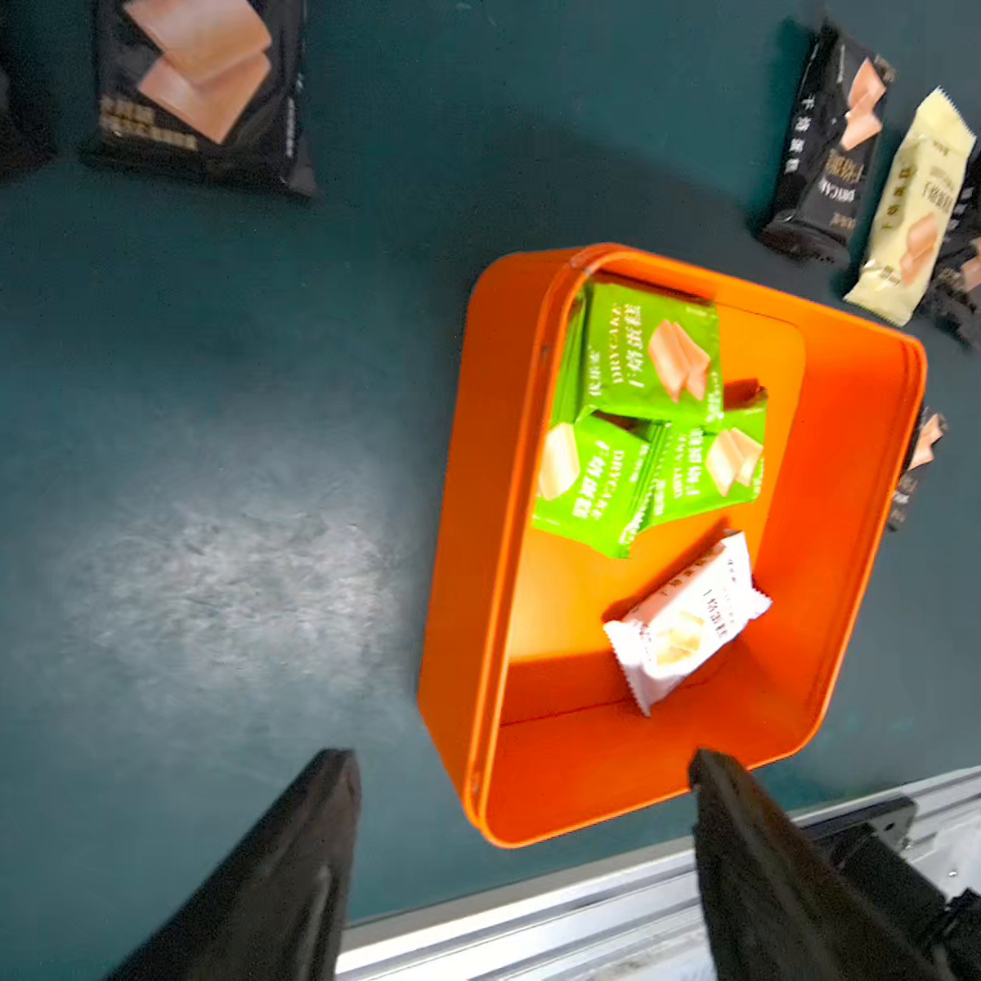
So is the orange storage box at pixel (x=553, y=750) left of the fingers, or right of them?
right

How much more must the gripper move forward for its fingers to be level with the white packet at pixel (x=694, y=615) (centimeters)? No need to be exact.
14 cm

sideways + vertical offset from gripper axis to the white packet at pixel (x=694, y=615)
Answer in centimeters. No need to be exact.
right by 8 cm, then down by 8 cm

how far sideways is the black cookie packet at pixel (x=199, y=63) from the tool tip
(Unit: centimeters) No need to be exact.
left by 8 cm

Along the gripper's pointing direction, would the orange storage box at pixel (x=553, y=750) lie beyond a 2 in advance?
yes

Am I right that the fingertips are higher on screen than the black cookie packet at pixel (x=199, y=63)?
no

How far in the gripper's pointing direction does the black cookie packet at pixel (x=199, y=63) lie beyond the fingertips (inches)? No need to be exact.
4 in

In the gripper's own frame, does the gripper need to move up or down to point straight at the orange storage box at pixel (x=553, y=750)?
down

